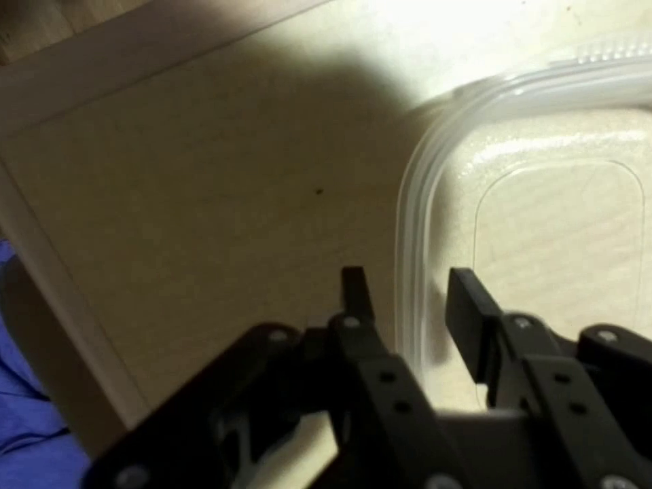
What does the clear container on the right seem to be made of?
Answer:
It seems to be made of clear, thin plastic.
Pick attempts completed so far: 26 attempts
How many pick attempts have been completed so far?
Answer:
26 attempts
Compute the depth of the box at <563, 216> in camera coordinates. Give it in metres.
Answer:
0.213 metres
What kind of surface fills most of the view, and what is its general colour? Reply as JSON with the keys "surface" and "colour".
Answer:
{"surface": "wood-look tabletop", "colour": "pale tan"}
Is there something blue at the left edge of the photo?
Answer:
Yes, blue fabric.
